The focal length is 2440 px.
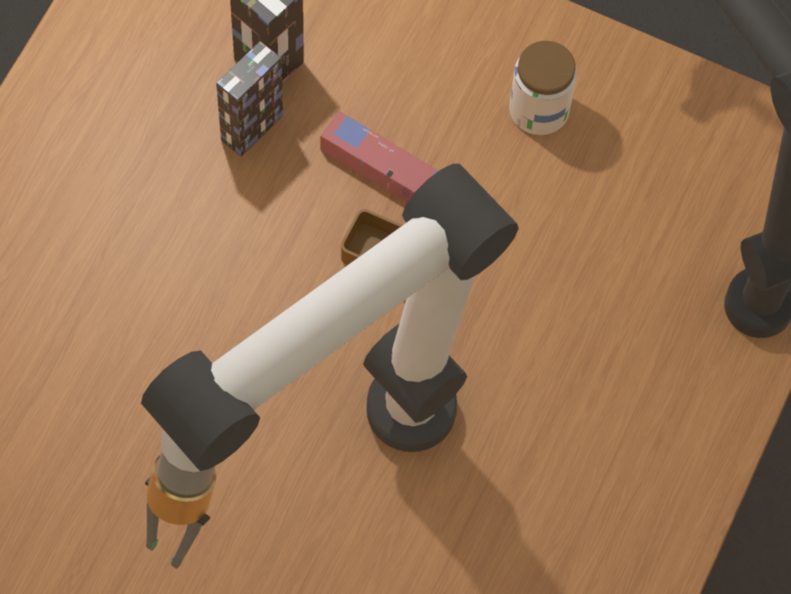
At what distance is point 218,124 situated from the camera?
11.000 feet

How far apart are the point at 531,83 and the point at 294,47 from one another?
33.4 cm

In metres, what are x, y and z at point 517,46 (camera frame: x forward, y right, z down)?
(3.414, 0.170, -0.350)

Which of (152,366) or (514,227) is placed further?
(152,366)

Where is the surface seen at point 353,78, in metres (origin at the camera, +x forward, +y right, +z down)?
(3.387, -0.059, -0.303)

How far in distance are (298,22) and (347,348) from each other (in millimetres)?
445

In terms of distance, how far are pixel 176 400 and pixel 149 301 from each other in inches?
24.70

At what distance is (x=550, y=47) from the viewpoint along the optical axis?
10.723 ft

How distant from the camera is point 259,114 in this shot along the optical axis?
129.11 inches

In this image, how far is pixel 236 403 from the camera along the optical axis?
2638 millimetres

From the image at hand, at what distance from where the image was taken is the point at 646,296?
3.268 metres

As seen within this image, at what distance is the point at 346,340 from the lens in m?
2.691

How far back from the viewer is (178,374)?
8.660 feet

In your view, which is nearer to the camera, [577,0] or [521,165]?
[521,165]

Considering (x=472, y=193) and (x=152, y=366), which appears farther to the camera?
(x=152, y=366)

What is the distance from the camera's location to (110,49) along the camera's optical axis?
339.4cm

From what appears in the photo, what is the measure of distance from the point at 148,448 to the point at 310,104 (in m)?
0.545
